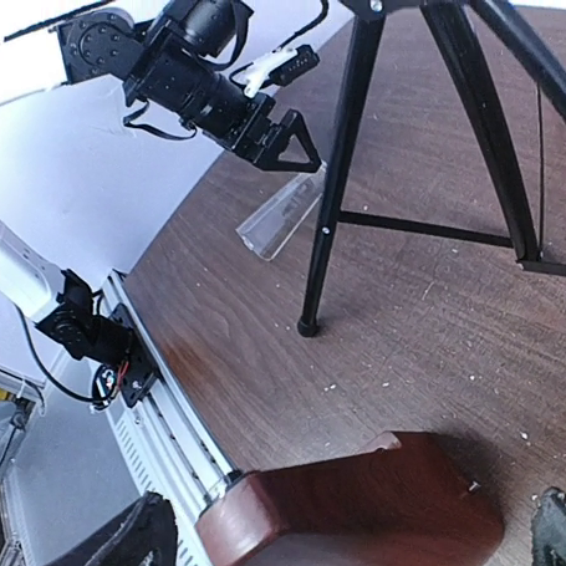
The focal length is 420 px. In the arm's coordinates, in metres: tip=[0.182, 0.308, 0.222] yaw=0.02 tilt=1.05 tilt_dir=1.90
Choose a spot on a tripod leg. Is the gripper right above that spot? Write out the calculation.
Tripod leg: pixel (366, 37)
Where the gripper would land: (497, 517)
Gap right in the picture ≈ 0.024 m, after correcting for the viewing angle (in raw pixels, the point is left of the landing spot)
Gap up in the picture ≈ 0.175 m
Picture right, in the arm's axes = (cos(yaw), sin(yaw)) = (cos(0.02), sin(0.02)) = (1.000, 0.020)
Picture up, in the arm's axes = (-sin(yaw), cos(yaw)) = (-0.020, 1.000)
Move = gap right * picture right + gap up * picture up = 0.024 * (1.000, 0.020) + 0.175 * (-0.020, 1.000) = (0.021, 0.175) m
New position = tip + move = (0.182, 0.308) + (0.021, 0.175) = (0.203, 0.483) m
Distance to move = sqrt(0.021^2 + 0.175^2) = 0.176 m
Lined up (within 0.02 m)? 0.176 >= 0.02, so no
